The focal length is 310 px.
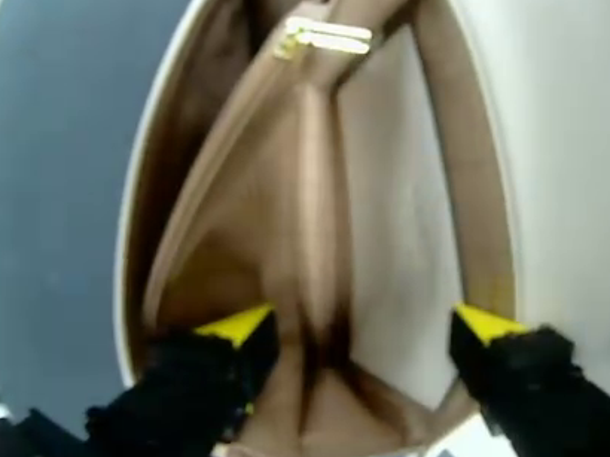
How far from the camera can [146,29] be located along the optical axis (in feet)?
0.54

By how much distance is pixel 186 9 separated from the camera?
0.556 feet

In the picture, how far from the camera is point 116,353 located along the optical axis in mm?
168

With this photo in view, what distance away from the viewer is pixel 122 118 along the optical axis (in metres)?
0.17

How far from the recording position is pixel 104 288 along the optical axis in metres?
0.17

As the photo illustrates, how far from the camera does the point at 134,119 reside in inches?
6.62

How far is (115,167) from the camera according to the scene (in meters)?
0.17

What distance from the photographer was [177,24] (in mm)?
169
